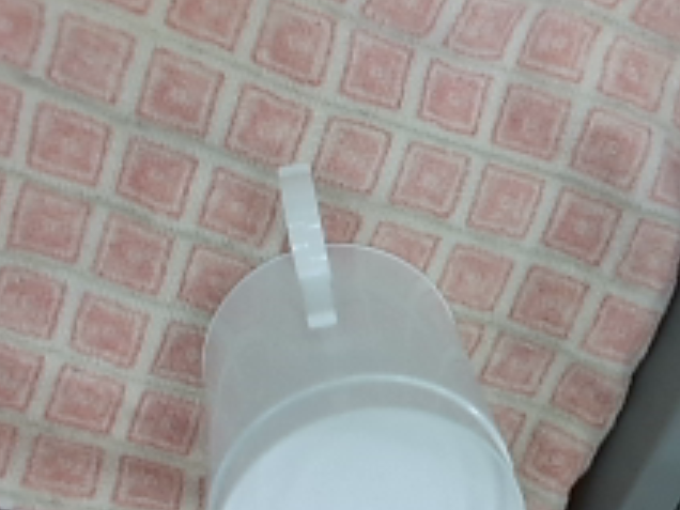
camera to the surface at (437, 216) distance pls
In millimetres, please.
261 mm

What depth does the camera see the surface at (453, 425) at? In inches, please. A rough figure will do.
8 in

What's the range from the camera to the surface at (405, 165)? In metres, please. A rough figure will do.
0.26 m

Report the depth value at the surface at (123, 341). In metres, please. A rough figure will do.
0.27 m

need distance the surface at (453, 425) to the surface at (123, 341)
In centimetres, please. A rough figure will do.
11 cm

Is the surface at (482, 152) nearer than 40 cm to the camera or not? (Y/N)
Y

